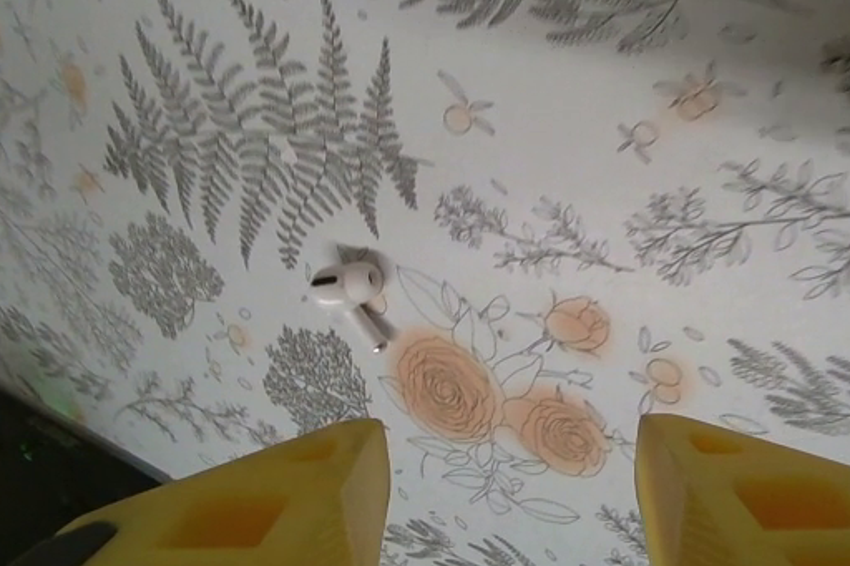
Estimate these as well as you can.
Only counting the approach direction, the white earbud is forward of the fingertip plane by 0.10 metres.
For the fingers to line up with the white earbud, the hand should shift 0.05 metres left.
